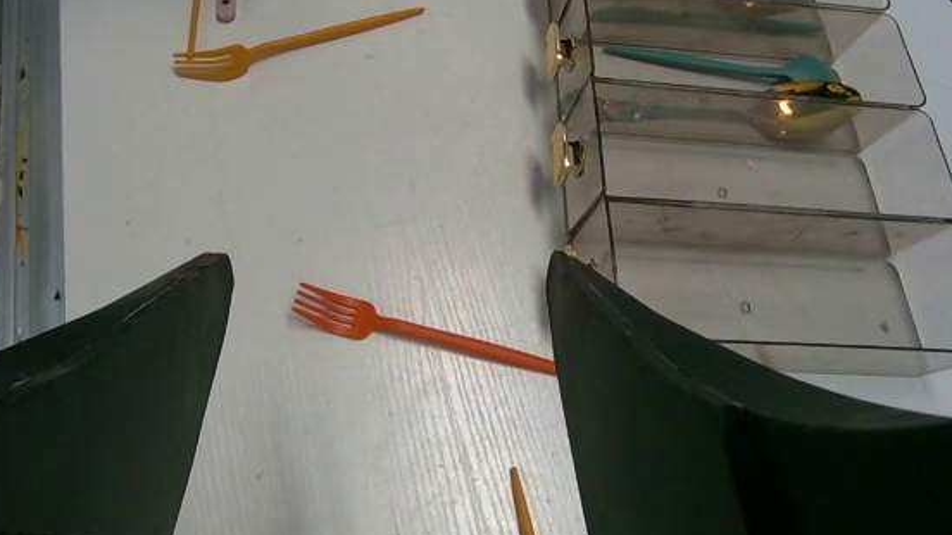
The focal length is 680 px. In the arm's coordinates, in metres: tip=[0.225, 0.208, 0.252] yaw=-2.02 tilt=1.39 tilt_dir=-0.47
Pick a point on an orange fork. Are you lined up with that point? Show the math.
Orange fork: pixel (349, 316)
Where the gripper would land if it went straight down: (348, 441)
Offset right in the image ≈ -0.004 m
Offset up in the image ≈ 0.067 m
Image right, in the arm's axes = (cos(yaw), sin(yaw)) = (cos(-2.02), sin(-2.02)) = (-0.434, -0.901)
Image up, in the arm's axes = (-sin(yaw), cos(yaw)) = (0.901, -0.434)
Move = offset right · image right + offset up · image up = -0.004 · (-0.434, -0.901) + 0.067 · (0.901, -0.434) = (0.062, -0.025) m
New position = tip + move = (0.225, 0.208) + (0.062, -0.025) = (0.287, 0.183) m
Length of the move = √(0.062² + (-0.025)²) = 0.067 m
Lined up (within 0.02 m)? 0.067 ≥ 0.02, so no
